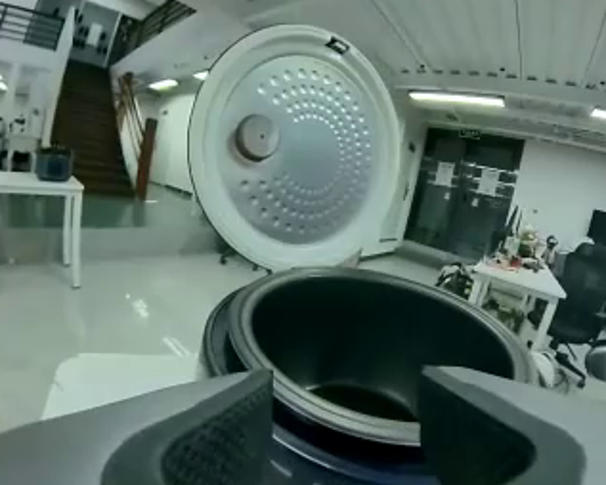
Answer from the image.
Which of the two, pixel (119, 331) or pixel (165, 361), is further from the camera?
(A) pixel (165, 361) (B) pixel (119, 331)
(B) pixel (119, 331)
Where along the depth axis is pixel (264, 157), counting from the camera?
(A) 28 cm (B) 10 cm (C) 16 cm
(A) 28 cm
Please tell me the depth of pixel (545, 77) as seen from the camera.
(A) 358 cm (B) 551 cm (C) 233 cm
(C) 233 cm
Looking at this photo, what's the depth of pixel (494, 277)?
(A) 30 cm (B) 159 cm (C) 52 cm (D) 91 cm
(B) 159 cm
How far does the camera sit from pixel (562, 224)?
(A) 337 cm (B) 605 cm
(A) 337 cm
